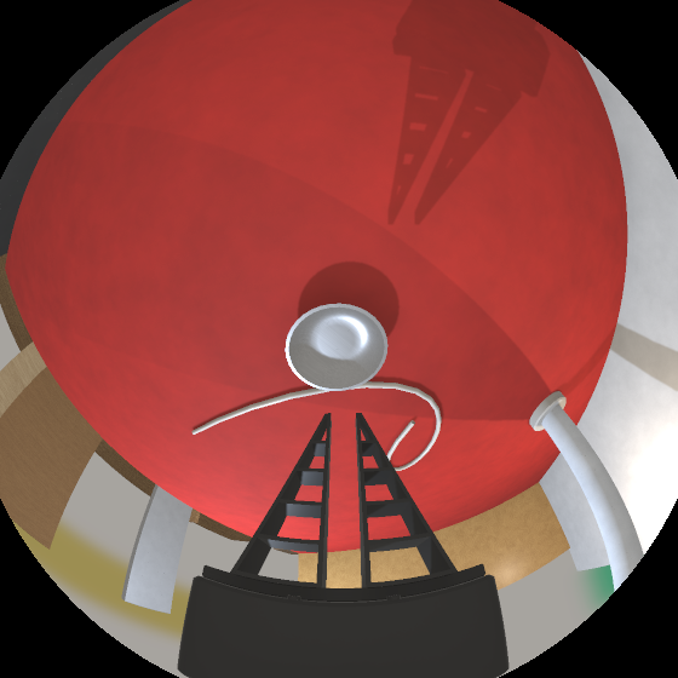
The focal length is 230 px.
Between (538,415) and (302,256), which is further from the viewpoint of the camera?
(538,415)

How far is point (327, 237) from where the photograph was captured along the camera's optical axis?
0.170 m

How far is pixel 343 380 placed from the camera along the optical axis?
219 mm

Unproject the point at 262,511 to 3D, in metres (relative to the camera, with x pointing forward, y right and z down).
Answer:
(0.436, -0.186, 0.419)

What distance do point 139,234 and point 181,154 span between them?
0.276 ft

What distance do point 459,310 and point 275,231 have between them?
0.181m

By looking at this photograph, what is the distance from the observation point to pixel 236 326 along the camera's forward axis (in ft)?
0.662

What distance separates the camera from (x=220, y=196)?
0.145 m

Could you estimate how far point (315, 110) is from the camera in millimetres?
116

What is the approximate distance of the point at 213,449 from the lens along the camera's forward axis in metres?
0.298

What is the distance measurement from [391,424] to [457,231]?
0.232 m

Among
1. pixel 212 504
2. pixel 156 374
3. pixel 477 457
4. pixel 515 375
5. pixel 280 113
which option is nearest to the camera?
pixel 280 113

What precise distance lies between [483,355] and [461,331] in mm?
53

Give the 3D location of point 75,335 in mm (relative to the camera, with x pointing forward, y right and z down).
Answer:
(188, -398, -5)

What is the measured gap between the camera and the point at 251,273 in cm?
17.9

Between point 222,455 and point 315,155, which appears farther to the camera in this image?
point 222,455

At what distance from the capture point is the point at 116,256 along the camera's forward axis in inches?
5.99
